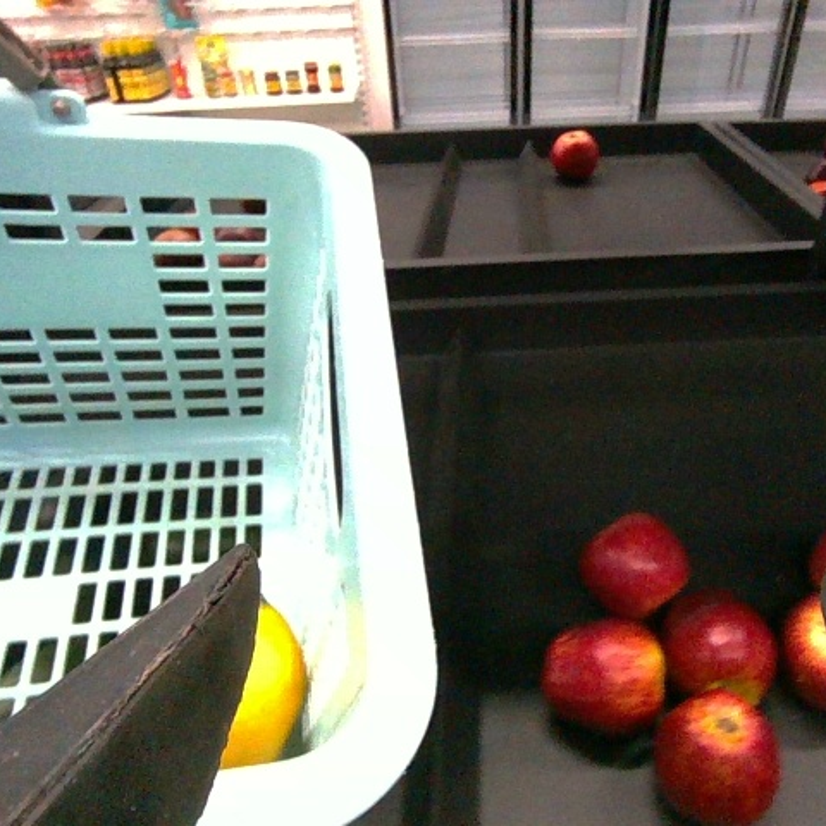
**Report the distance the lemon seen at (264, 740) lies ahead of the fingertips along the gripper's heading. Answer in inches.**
3.9

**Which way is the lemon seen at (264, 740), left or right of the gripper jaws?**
left

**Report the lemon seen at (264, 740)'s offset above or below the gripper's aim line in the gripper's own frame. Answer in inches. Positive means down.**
7.2

